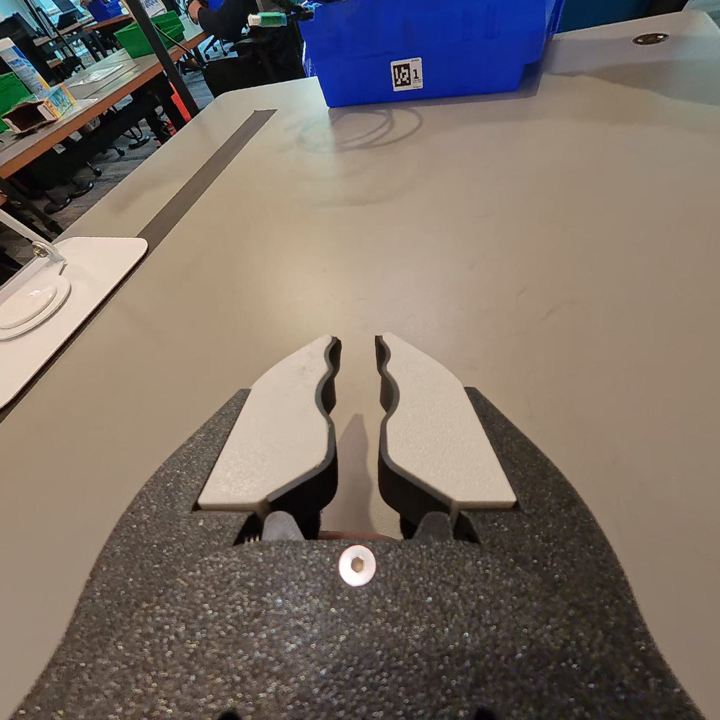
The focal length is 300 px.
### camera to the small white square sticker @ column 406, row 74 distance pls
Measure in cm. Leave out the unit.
38.6

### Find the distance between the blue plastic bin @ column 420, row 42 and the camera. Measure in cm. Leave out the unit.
35.5

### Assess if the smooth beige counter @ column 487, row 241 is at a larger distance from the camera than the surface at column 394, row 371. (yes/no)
Yes.

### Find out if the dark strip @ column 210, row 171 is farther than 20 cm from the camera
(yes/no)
Yes.

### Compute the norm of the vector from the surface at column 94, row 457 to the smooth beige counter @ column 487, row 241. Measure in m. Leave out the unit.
0.329

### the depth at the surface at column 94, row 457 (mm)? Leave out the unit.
207

